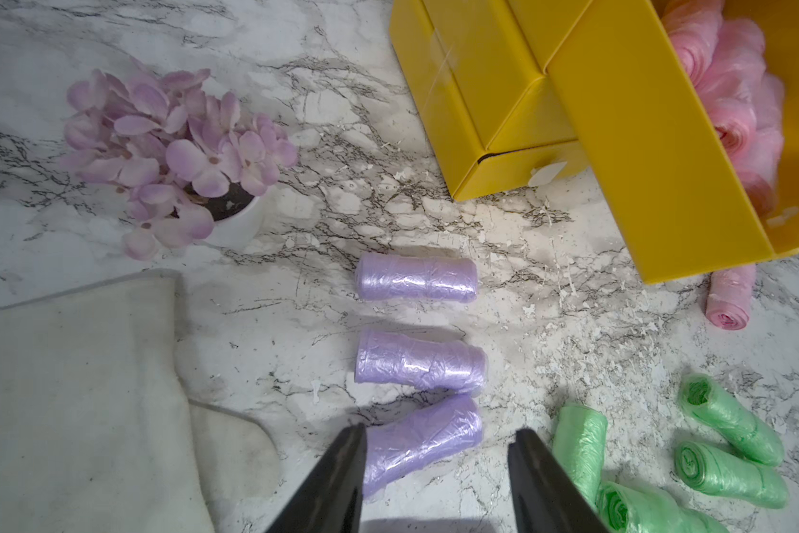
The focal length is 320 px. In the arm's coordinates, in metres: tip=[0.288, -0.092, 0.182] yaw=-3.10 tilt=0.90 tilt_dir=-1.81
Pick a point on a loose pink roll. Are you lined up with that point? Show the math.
Loose pink roll: at (728, 295)
Going straight down, the gripper lands at: (362, 415)
Gap right in the picture ≈ 0.405 m
Gap up in the picture ≈ 0.111 m
Picture right, in the arm's axes = (cos(yaw), sin(yaw)) = (cos(-3.10), sin(-3.10)) = (-0.999, -0.042)
Picture up, in the arm's axes = (-sin(yaw), cos(yaw)) = (0.042, -0.999)
Move = gap right · picture right + gap up · picture up = 0.405 · (-0.999, -0.042) + 0.111 · (0.042, -0.999) = (-0.400, -0.128) m
New position = tip + move = (0.288, -0.092) + (-0.400, -0.128) = (-0.112, -0.220) m
Distance to move = √((-0.400)² + (-0.128)²) = 0.420 m
Lined up (within 0.02 m)? 0.420 ≥ 0.02, so no
